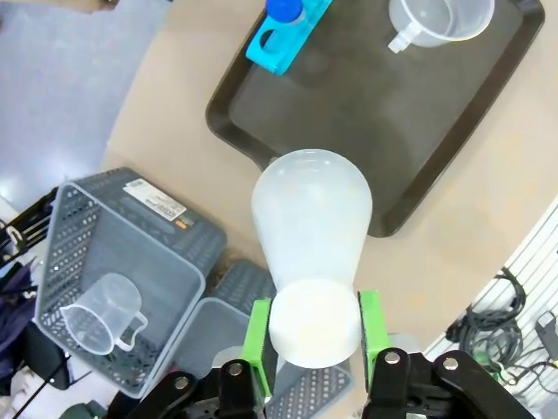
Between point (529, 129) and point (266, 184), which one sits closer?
point (266, 184)

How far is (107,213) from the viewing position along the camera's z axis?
53.8cm

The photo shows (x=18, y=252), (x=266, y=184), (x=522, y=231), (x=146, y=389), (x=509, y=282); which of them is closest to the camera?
(x=266, y=184)

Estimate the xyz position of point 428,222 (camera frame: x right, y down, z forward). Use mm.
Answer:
(204, 17, 466)

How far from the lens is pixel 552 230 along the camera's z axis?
0.561 m

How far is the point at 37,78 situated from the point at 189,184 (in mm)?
1548

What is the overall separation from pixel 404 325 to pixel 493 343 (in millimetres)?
289

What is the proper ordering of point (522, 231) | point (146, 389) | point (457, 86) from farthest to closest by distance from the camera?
point (146, 389)
point (522, 231)
point (457, 86)

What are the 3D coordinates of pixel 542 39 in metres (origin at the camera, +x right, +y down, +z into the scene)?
(0.348, -0.229, 0.352)

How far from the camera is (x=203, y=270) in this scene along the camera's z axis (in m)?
0.411

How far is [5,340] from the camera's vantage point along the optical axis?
133.1cm

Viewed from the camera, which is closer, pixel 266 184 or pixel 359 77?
pixel 266 184

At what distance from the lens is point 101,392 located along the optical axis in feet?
6.437

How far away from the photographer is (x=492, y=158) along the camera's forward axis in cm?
42.2

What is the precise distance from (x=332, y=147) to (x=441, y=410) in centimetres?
38.8

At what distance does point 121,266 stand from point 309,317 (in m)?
0.523

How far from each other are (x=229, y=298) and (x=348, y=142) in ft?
0.794

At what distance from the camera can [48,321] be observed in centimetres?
51.3

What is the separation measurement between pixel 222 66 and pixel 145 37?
3.653ft

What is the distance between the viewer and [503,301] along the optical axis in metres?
0.624

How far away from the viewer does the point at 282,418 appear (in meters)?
0.533

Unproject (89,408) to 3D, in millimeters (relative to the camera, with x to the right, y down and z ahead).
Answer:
(-731, 754, 1109)
